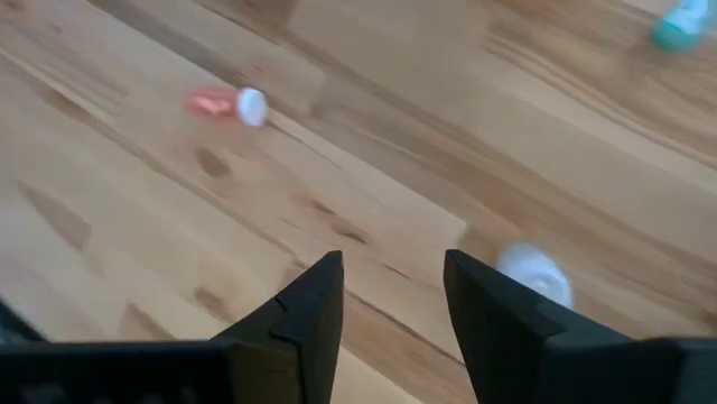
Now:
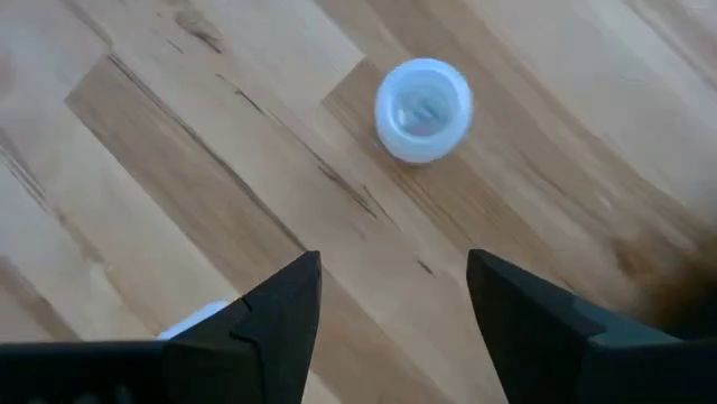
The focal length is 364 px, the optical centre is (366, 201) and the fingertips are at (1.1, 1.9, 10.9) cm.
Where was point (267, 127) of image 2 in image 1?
[412, 285]
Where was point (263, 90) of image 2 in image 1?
[402, 261]
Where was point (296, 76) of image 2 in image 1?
[423, 248]
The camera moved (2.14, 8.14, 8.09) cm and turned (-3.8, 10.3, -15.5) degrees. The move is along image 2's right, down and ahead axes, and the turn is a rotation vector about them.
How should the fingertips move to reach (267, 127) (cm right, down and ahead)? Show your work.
Same point in image 1: (412, 285)
Lens distortion: small
Corrected for the turn = (412, 285) rotated by (3.8, -10.3, 15.5) degrees = (326, 260)
Parallax in y = 260 − 127 = 133 px
Pixels from centre = 260 − 201 = 59 px
Depth = (focal length × move down − pixels from centre × move ahead) / parallax = (364 × 8.14 − 59 × 8.09) / 133 = (2962.96 − 477.31) / 133 = 2485.65 / 133 = 18.7 cm
Right of the camera = (x − centre x) × depth / focal length = (267 − 366) × 18.7 / 364 = -5.1 cm
Down from the camera = (y − centre y) × depth / focal length = (127 − 201) × 18.7 / 364 = -3.8 cm
Offset = (right, down, depth) − fingertips = (-5.1, -3.8, 18.7) − (1.1, 1.9, 10.9) = (-6.2, -5.7, 7.8) cm
Between the fingers? no
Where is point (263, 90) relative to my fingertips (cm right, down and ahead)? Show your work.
Same point in image 1: (402, 261)
Lens distortion: small
Corrected for the turn = (402, 261) rotated by (3.8, -10.3, 15.5) degrees = (323, 235)
Parallax in y = 235 − 90 = 145 px
Pixels from centre = 235 − 201 = 34 px
Depth = (focal length × move down − pixels from centre × move ahead) / parallax = (364 × 8.14 − 34 × 8.09) / 145 = (2962.96 − 275.06) / 145 = 2687.9 / 145 = 18.5 cm
Right of the camera = (x − centre x) × depth / focal length = (263 − 366) × 18.5 / 364 = -5.2 cm
Down from the camera = (y − centre y) × depth / focal length = (90 − 201) × 18.5 / 364 = -5.6 cm
Offset = (right, down, depth) − fingertips = (-5.2, -5.6, 18.5) − (1.1, 1.9, 10.9) = (-6.3, -7.5, 7.6) cm
Between the fingers? no
